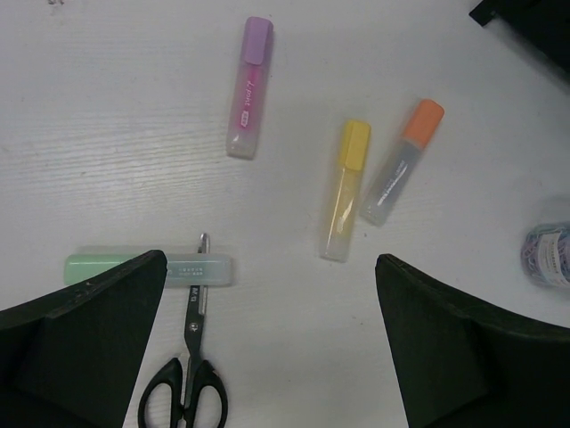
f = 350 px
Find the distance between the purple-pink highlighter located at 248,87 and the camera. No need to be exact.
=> 28cm
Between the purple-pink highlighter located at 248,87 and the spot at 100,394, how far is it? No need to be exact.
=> 24cm
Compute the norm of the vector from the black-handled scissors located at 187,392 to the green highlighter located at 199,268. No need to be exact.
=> 9cm
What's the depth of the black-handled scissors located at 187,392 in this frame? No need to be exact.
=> 26cm
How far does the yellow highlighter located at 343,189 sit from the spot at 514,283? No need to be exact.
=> 18cm
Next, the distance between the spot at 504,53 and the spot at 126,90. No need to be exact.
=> 35cm
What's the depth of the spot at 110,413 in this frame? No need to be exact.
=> 10cm
